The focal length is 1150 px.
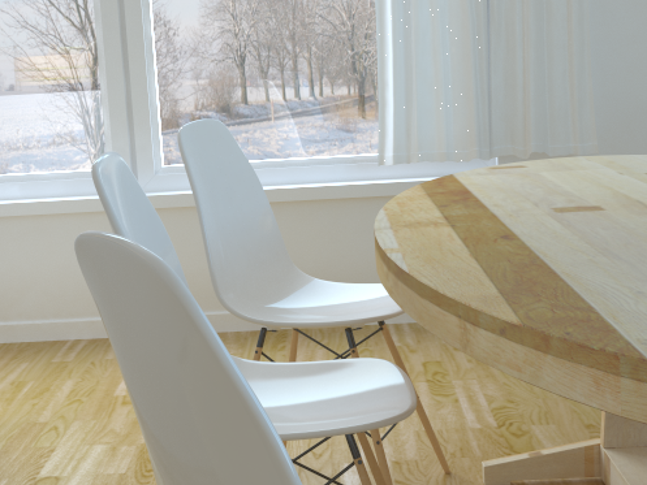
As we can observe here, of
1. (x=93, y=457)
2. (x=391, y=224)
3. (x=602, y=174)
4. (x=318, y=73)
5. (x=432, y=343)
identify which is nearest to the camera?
(x=391, y=224)

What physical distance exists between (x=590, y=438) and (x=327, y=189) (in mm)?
1563

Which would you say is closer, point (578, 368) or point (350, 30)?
point (578, 368)

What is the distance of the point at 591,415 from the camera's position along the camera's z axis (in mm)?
3225

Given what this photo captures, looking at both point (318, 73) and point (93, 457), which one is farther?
point (318, 73)

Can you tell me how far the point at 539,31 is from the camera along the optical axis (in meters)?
4.12

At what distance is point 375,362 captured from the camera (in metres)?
2.12

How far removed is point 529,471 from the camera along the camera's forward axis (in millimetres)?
2741

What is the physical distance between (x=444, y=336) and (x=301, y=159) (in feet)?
9.47

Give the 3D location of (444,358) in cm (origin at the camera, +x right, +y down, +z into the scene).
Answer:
(40, 39, 387)

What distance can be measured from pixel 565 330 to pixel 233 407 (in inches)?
19.7

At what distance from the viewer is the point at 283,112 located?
4349mm

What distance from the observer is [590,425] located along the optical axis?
10.3ft

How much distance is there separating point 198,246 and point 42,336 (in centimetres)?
70

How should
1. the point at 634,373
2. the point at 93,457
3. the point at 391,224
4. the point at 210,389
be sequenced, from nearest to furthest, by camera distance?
the point at 210,389
the point at 634,373
the point at 391,224
the point at 93,457

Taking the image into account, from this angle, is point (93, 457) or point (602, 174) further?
point (93, 457)

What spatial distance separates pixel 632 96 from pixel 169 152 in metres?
1.73

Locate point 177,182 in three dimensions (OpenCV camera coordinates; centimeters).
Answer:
(-55, -23, 436)

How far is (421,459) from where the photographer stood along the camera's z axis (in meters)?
2.95

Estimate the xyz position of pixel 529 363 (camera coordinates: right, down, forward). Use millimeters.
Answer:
(234, 138, 1319)

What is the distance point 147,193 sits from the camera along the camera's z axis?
14.2 feet

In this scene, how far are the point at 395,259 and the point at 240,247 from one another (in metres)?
1.02

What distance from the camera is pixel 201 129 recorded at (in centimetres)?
268
